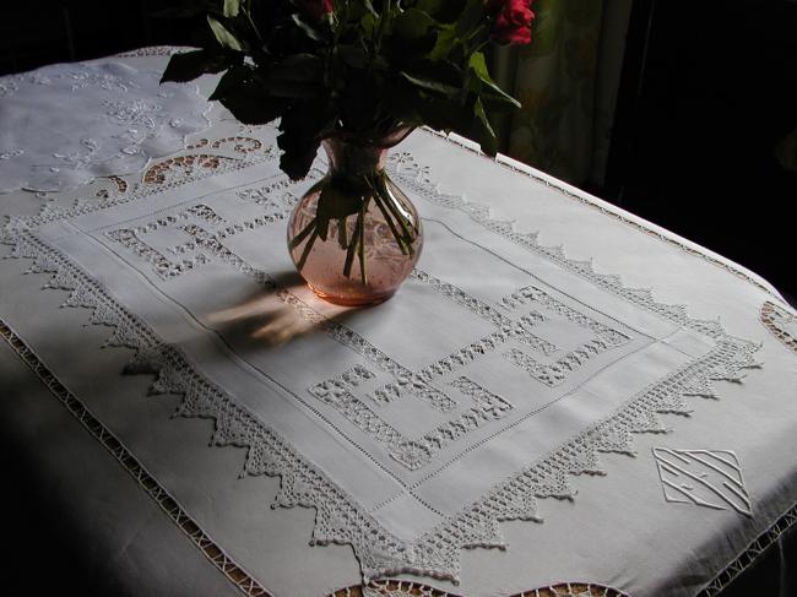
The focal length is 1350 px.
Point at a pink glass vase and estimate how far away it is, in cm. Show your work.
Position in the image: (356, 226)
Edges: (350, 304), (361, 140)
Size in the image = sqrt((361 - 350)^2 + (304 - 140)^2) = 164 px
True size: about 18.9 cm
Distance from the camera = focal length * true size / size in the image = 1350 * 18.9 / 164 = 155.6 cm
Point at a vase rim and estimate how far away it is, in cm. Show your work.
Position in the image: (374, 141)
Edges: (323, 140), (415, 129)
Size in the image = sqrt((415 - 323)^2 + (140 - 129)^2) = 93 px
True size: about 10.0 cm
Distance from the camera = focal length * true size / size in the image = 1350 * 10.0 / 93 = 145.2 cm
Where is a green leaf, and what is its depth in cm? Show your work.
Position in the image: (196, 65)
Edges: (163, 72), (242, 57)
Size in the image = sqrt((242 - 163)^2 + (72 - 57)^2) = 80 px
True size: about 8.5 cm
Distance from the camera = focal length * true size / size in the image = 1350 * 8.5 / 80 = 143.4 cm
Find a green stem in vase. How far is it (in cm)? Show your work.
Position in the image: (362, 242)
Edges: (363, 201), (363, 285)
Size in the image = 285 - 201 = 84 px
True size: about 9.5 cm
Distance from the camera = focal length * true size / size in the image = 1350 * 9.5 / 84 = 152.7 cm
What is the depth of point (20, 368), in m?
1.485
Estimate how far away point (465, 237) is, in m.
1.736
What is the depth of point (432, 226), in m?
1.761
